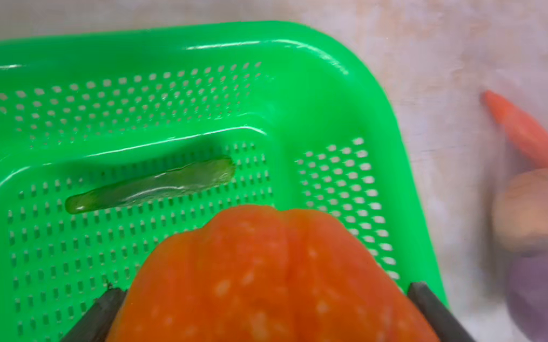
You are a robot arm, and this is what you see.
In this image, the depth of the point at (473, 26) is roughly 37.8 centimetres.
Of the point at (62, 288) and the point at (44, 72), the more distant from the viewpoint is the point at (62, 288).
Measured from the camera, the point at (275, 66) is 20.5 centimetres away.
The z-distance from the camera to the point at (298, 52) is 19.6 centimetres.
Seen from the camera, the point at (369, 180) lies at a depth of 22.3 centimetres.
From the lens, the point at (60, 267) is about 22.5 centimetres away.
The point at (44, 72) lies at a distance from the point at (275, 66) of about 11.7 centimetres.
